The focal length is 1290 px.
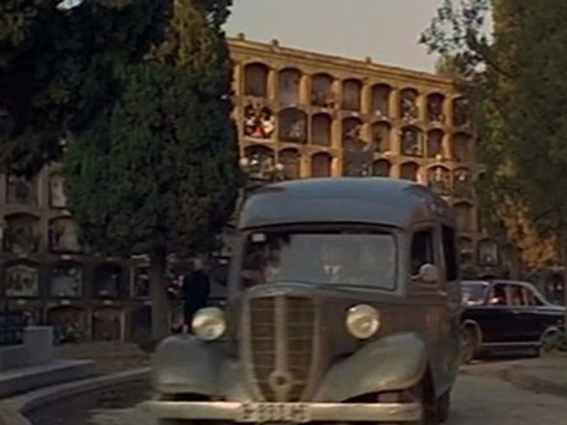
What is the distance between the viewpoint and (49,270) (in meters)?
30.2

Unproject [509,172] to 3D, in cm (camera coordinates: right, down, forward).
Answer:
(378, -67, 2143)

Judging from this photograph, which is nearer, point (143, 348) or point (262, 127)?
point (143, 348)

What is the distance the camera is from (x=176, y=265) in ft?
94.8

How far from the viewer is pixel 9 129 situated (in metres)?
10.8

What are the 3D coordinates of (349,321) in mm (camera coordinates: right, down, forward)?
(537, 894, 10499)

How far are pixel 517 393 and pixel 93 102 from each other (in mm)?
9233

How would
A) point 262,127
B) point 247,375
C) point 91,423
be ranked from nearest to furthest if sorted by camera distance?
point 247,375 < point 91,423 < point 262,127

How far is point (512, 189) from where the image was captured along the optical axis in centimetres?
2281

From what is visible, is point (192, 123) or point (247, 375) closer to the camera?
point (247, 375)

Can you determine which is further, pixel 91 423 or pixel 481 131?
pixel 481 131

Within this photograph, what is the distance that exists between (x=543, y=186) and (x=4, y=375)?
8249 millimetres

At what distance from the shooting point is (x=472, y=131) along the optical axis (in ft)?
93.9

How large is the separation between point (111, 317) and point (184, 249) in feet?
22.7

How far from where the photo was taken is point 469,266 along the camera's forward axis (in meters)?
33.0

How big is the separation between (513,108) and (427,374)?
8.59 meters

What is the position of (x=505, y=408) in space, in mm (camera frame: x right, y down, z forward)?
(2697, 2385, 15492)

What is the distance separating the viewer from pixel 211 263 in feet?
82.5

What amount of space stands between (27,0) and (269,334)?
10.2 ft

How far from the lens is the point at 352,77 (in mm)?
31881

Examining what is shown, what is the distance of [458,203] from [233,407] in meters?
21.8

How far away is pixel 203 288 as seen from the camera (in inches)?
887

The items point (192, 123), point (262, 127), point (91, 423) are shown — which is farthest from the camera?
point (262, 127)
